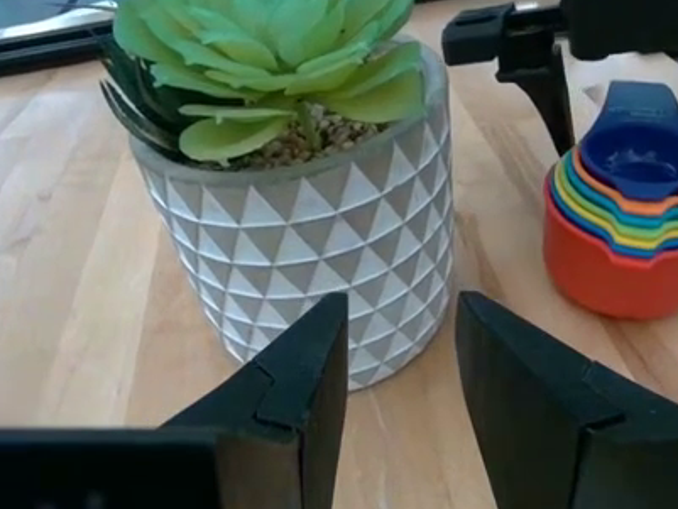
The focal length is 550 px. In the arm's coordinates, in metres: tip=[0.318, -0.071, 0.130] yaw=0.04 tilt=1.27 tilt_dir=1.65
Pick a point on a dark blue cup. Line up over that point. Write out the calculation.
Dark blue cup: at (643, 159)
Spot straight below the gripper: below the picture
Error right in the picture ≈ 0.109 m
Error up in the picture ≈ 0.135 m
Picture right, in the arm's axes = (cos(yaw), sin(yaw)) = (cos(0.04), sin(0.04)) = (0.999, 0.040)
Picture up, in the arm's axes = (-sin(yaw), cos(yaw)) = (-0.040, 0.999)
Move = error right * picture right + error up * picture up = 0.109 * (0.999, 0.040) + 0.135 * (-0.040, 0.999) = (0.103, 0.139) m
Target = tip + move = (0.318, -0.071) + (0.103, 0.139) = (0.421, 0.068) m
Distance to move = sqrt(0.103^2 + 0.139^2) = 0.173 m
Lined up to begin with (within 0.02 m)? 0.173 >= 0.02, so no
